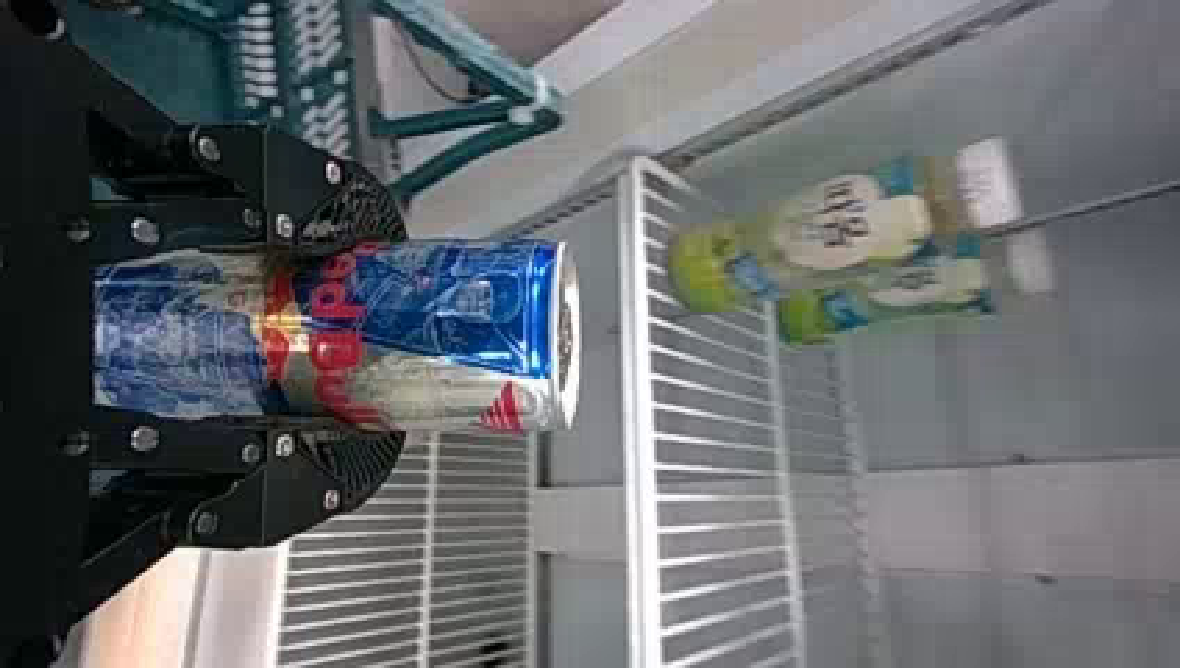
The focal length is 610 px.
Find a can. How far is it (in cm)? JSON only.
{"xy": [410, 335], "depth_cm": 14.8}
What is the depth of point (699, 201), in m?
0.433
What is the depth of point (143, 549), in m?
0.105
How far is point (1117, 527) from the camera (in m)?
0.437
